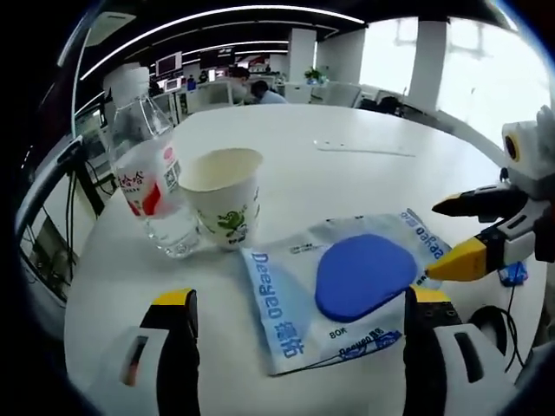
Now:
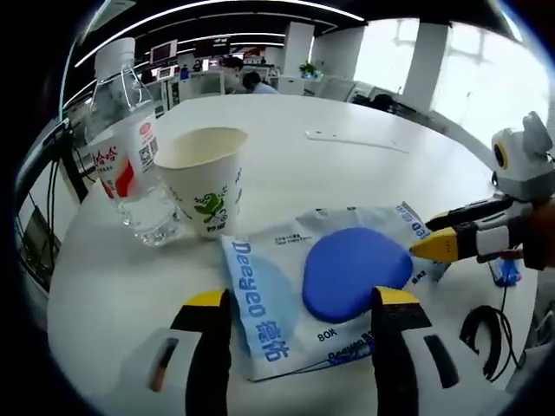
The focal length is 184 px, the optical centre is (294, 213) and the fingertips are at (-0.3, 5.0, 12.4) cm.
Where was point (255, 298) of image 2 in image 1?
[273, 302]
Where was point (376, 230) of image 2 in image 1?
[382, 236]
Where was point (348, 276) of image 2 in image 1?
[356, 279]
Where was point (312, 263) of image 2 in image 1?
[324, 269]
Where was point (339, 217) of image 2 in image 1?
[347, 226]
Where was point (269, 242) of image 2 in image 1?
[284, 252]
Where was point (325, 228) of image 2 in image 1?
[335, 236]
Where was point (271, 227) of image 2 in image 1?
[286, 238]
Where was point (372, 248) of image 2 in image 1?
[378, 253]
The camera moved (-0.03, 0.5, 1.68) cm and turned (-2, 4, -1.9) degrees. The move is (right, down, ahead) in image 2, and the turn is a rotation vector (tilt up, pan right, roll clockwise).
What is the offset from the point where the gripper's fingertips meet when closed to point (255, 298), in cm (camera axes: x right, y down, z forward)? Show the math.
Same point in image 1: (273, 302)
Lens distortion: small
Corrected for the turn = (273, 302) rotated by (2, -4, 1.9) degrees = (257, 294)
Parallax in y = 294 - 298 = -4 px, too small to triangulate
Depth: about 11.4 cm
Right of the camera: about -2.7 cm
Down from the camera: about 5.7 cm
From the fingertips = (right, down, depth) - fingertips = (-2.7, 5.7, 11.4) - (-0.3, 5.0, 12.4) = (-2.4, 0.7, -1.0) cm
Would closing now pinch that exact spot? maybe
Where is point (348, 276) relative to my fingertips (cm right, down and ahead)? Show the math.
Same point in image 1: (356, 279)
Lens distortion: small
Corrected for the turn = (356, 279) rotated by (2, -4, 1.9) degrees = (339, 272)
Parallax in x = 339 - 348 = -9 px, too small to triangulate
Depth: about 13.3 cm
Right of the camera: about 4.2 cm
Down from the camera: about 4.8 cm
From the fingertips = (right, down, depth) - fingertips = (4.2, 4.8, 13.3) - (-0.3, 5.0, 12.4) = (4.5, -0.2, 0.9) cm
Would closing now pinch that exact spot? maybe
